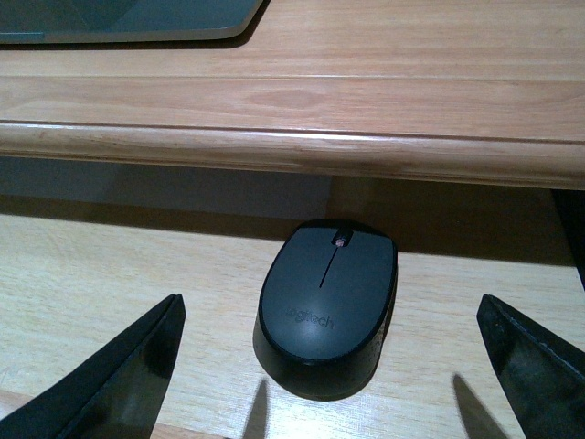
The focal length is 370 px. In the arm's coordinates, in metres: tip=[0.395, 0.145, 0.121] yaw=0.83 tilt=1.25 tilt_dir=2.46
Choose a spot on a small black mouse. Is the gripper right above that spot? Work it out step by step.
Small black mouse: pixel (329, 307)
Spot straight below the gripper: (337, 380)
Error right in the picture ≈ -0.001 m
Error up in the picture ≈ 0.028 m
Picture right, in the arm's axes = (cos(yaw), sin(yaw)) = (cos(0.83), sin(0.83)) = (0.675, 0.738)
Picture up, in the arm's axes = (-sin(yaw), cos(yaw)) = (-0.738, 0.675)
Move = error right × picture right + error up × picture up = -0.001 × (0.675, 0.738) + 0.028 × (-0.738, 0.675) = (-0.021, 0.018) m
Goal = tip + move = (0.395, 0.145) + (-0.021, 0.018) = (0.374, 0.163) m
Length of the move = √((-0.021)² + 0.018²) = 0.028 m
Lined up (within 0.02 m)? 0.028 ≥ 0.02, so no
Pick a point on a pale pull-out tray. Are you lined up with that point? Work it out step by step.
Pale pull-out tray: pixel (110, 293)
Spot straight below the gripper: (337, 380)
Error right in the picture ≈ -0.128 m
Error up in the picture ≈ 0.058 m
Picture right, in the arm's axes = (cos(yaw), sin(yaw)) = (cos(0.83), sin(0.83)) = (0.675, 0.738)
Picture up, in the arm's axes = (-sin(yaw), cos(yaw)) = (-0.738, 0.675)
Move = error right × picture right + error up × picture up = -0.128 × (0.675, 0.738) + 0.058 × (-0.738, 0.675) = (-0.129, -0.055) m
Goal = tip + move = (0.395, 0.145) + (-0.129, -0.055) = (0.266, 0.090) m
Length of the move = √((-0.129)² + (-0.055)²) = 0.140 m
Lined up (within 0.02 m)? 0.140 ≥ 0.02, so no
